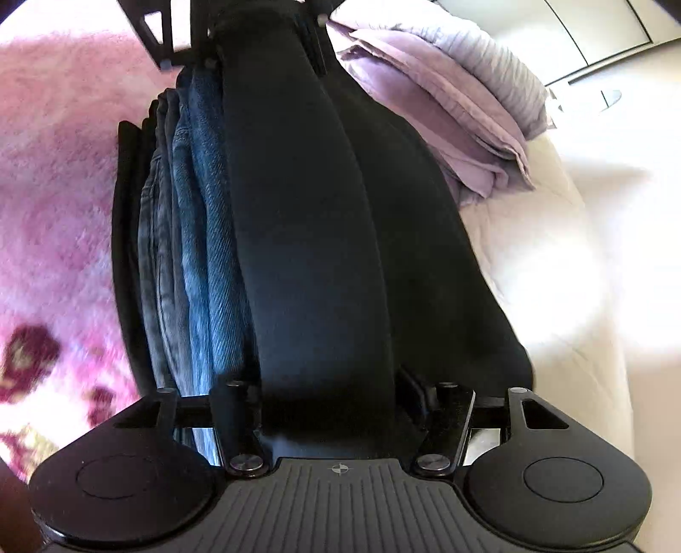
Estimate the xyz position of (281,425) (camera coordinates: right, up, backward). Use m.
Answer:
(-0.017, -0.041, -0.091)

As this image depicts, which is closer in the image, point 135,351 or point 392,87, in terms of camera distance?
point 135,351

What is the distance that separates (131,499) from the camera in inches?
1.56

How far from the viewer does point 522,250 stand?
0.573m

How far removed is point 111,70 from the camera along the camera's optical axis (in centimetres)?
25.2

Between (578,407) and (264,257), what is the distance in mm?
461

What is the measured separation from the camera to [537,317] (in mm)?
452

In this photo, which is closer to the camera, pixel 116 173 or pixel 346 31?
pixel 116 173

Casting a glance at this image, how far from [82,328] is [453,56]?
79.1cm

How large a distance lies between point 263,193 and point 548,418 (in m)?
0.115

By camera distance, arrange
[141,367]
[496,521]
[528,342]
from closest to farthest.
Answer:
1. [496,521]
2. [141,367]
3. [528,342]

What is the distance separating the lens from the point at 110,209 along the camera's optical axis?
0.237 m

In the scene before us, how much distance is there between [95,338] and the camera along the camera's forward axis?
204mm

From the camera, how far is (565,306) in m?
0.453

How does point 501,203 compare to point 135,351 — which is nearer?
point 135,351

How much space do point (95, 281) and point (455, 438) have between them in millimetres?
280

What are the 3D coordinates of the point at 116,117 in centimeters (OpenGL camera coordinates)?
(-24.8, 19.8, -25.4)

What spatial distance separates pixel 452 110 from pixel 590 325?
1.647ft

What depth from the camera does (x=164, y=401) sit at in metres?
0.078

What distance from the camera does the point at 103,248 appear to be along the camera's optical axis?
226 millimetres

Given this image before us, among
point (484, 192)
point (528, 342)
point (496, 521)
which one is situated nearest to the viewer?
point (496, 521)

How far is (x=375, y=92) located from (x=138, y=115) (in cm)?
46.9

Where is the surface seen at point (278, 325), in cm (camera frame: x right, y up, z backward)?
(-1.8, -1.0, -9.8)
